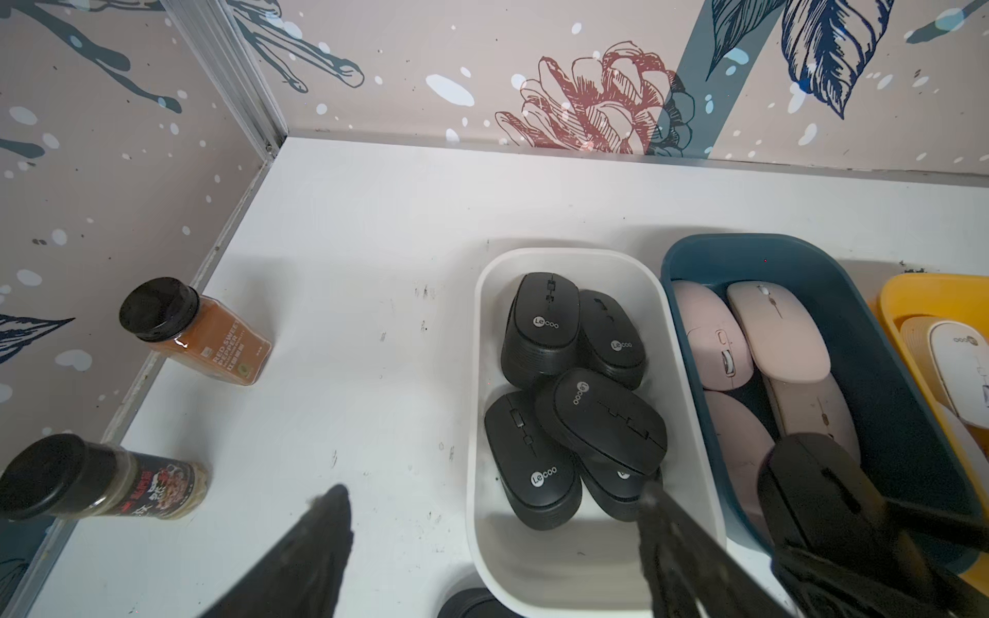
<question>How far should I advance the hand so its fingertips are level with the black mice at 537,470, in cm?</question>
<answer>11.6</answer>
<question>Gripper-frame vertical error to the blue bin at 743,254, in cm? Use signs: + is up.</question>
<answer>-2.5</answer>
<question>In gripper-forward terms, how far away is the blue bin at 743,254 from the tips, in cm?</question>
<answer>25.8</answer>
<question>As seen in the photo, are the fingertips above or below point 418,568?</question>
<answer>Above</answer>
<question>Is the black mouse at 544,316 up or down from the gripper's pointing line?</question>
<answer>down</answer>
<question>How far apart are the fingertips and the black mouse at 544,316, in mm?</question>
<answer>196</answer>
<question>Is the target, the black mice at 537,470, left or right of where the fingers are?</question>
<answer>right</answer>
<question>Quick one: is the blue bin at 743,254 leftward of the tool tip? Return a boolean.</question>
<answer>False</answer>
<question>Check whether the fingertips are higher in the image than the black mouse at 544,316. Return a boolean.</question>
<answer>False</answer>
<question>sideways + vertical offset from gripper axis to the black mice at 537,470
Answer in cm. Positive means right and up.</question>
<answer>3.4, -13.4</answer>
